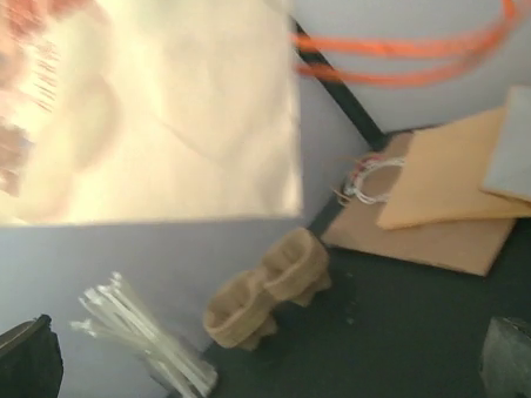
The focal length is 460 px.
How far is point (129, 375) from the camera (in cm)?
82.6
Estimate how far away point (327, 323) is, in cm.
63.6
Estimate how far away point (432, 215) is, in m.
0.602
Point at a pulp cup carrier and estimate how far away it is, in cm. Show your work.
Position in the image: (269, 304)
Opposite edges: (213, 338), (324, 246)
Size in the image = sqrt((324 - 213)^2 + (338 - 246)^2) = 144 px
Actual size: about 21.1 cm
Distance = focal length * actual size / size in the image = 460 * 21.1 / 144 = 67.4 cm
